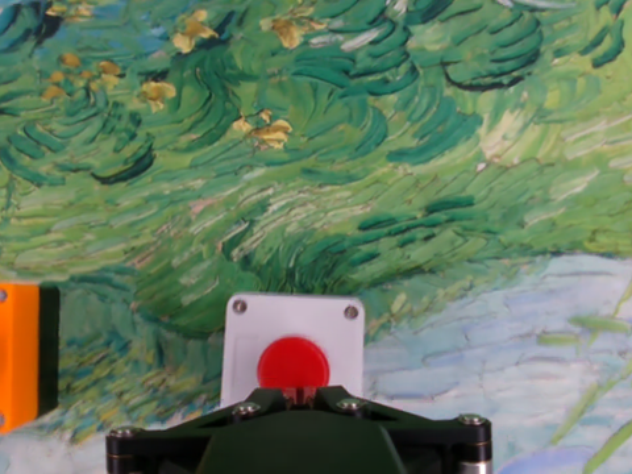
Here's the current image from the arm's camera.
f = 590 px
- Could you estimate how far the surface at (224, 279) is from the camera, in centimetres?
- Roughly 37.5 cm from the viewpoint.
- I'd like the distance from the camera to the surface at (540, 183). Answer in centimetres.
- The camera is 38.7 cm from the surface at (540, 183).
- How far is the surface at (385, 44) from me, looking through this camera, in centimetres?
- It's 39.3 cm away.
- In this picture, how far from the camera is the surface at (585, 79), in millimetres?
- 394 mm from the camera.
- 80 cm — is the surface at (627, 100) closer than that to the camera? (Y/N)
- Y
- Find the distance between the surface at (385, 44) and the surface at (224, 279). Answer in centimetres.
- Best guess: 18.6 cm.
